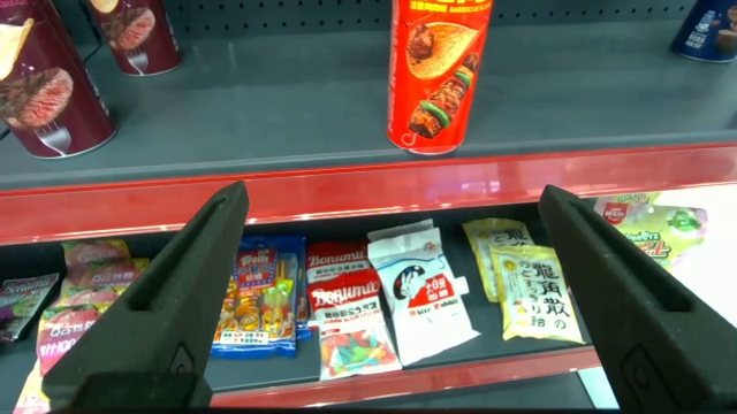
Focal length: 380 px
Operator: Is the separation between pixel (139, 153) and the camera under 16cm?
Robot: no
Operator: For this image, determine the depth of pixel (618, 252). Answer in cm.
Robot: About 9.6cm from the camera.
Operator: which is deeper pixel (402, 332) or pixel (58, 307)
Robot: Pixel (58, 307), by depth.
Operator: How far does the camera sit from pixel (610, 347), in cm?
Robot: 9.1cm from the camera.
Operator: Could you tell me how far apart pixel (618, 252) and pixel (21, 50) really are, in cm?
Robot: 36.2cm or so.
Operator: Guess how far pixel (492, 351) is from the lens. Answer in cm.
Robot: Pixel (492, 351) sits about 61.9cm away.
